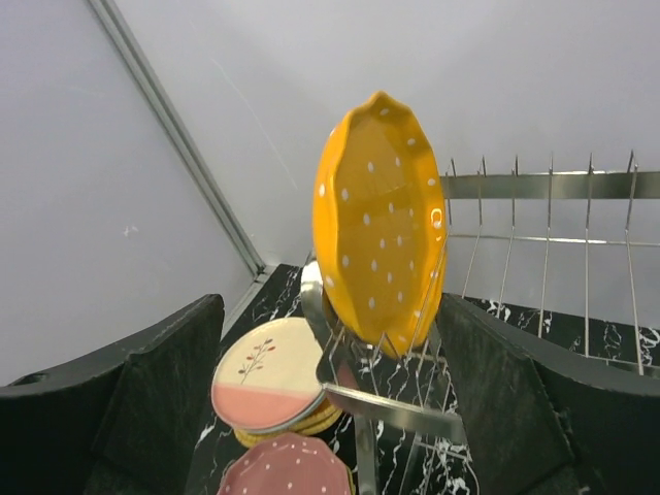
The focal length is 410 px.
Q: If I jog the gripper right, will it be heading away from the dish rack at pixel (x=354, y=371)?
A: no
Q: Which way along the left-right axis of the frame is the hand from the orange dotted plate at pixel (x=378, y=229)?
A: left
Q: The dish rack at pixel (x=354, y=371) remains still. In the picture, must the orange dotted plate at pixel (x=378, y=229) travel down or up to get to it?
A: down
